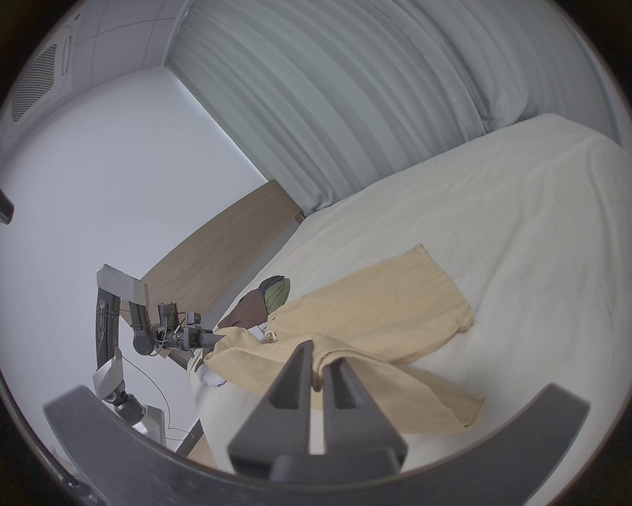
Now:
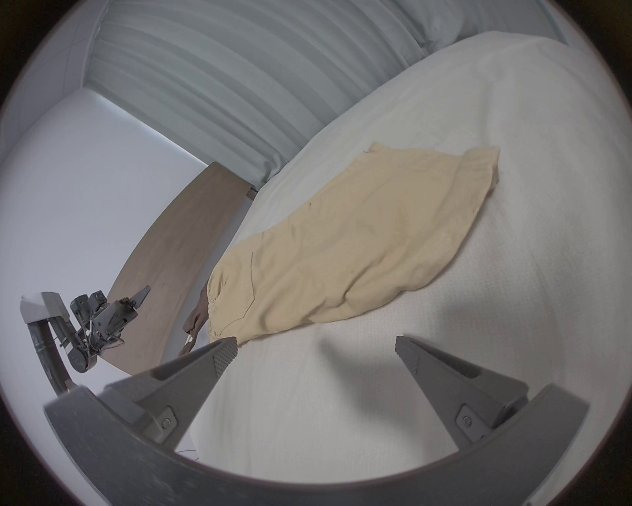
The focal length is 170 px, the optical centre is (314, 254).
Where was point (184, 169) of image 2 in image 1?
[243, 178]
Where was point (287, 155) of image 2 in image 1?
[340, 194]
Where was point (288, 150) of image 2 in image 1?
[342, 189]
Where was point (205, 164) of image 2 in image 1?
[265, 179]
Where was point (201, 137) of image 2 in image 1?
[268, 155]
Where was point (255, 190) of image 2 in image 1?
[303, 215]
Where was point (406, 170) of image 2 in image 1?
[429, 290]
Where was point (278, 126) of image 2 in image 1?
[339, 167]
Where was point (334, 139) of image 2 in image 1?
[388, 206]
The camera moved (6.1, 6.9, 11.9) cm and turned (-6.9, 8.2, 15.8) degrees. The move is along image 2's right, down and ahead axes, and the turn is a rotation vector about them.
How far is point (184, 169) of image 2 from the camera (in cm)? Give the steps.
Match in image 1: (243, 178)
Lens distortion: too large to triangulate
Depth: about 102.6 cm
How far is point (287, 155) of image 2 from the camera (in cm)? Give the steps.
Match in image 1: (340, 194)
Lens distortion: too large to triangulate
Depth: about 111.1 cm
